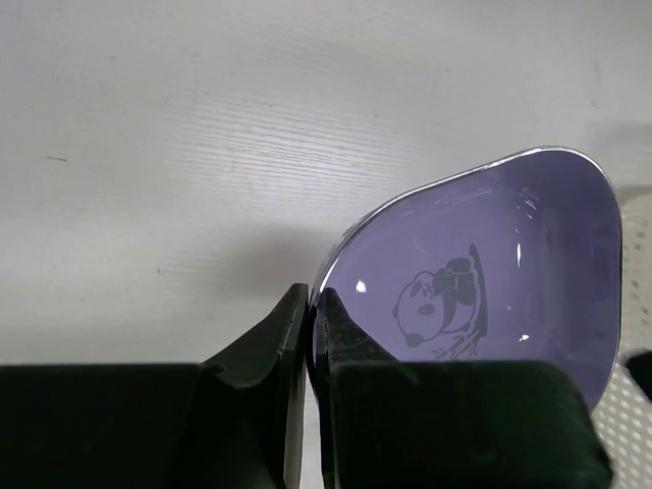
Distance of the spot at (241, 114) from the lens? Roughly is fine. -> Depth: 25 cm.
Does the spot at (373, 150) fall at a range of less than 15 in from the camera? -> yes
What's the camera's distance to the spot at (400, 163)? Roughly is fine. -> 30 cm or so.
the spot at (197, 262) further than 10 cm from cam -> yes
